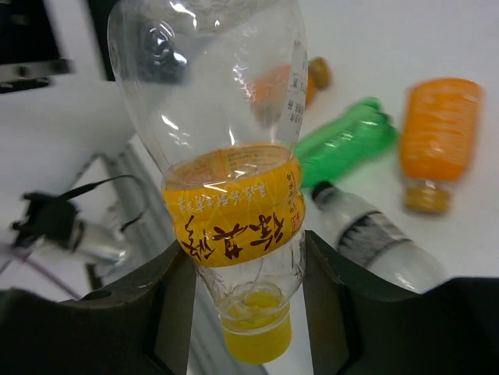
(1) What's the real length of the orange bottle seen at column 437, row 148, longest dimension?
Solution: Estimated 0.121 meters.
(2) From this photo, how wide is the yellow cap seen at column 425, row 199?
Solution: About 0.021 meters.
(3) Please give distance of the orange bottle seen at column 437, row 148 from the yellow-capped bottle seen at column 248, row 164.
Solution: I'd say 0.230 meters.
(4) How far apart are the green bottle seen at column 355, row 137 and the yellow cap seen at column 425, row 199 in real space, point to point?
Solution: Roughly 0.099 meters in a straight line.
